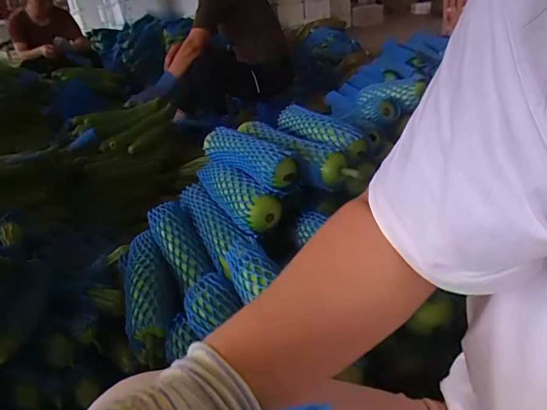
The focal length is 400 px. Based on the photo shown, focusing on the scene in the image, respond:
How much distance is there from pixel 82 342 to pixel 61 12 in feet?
6.755

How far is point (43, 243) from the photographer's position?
83.7 centimetres

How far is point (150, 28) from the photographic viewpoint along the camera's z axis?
8.205 feet

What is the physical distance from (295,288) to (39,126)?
1.814 metres

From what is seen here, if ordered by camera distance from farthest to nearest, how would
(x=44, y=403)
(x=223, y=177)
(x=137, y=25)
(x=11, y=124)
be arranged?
(x=137, y=25), (x=11, y=124), (x=223, y=177), (x=44, y=403)

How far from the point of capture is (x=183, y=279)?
625mm

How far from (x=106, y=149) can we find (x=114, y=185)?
5.56 inches

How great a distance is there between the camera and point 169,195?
1.313m

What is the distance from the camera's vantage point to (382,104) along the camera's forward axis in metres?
0.768

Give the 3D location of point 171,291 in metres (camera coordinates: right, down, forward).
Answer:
(-0.153, 0.129, 0.598)

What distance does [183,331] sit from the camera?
1.741 ft

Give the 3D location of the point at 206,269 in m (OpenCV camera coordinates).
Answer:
(-0.104, 0.100, 0.620)

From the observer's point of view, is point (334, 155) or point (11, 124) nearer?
point (334, 155)

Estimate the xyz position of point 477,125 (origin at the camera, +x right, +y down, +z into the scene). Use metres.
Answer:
(0.090, -0.035, 0.177)

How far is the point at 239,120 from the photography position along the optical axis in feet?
7.584

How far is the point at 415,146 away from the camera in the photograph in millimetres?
232

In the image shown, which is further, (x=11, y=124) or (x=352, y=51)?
(x=352, y=51)

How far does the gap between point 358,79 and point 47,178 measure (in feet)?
3.238

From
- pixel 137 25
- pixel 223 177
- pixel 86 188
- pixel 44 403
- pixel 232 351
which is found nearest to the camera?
pixel 232 351

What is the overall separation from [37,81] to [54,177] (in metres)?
0.692

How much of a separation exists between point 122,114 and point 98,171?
23.8 cm

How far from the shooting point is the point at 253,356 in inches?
9.42

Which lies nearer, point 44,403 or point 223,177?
point 44,403
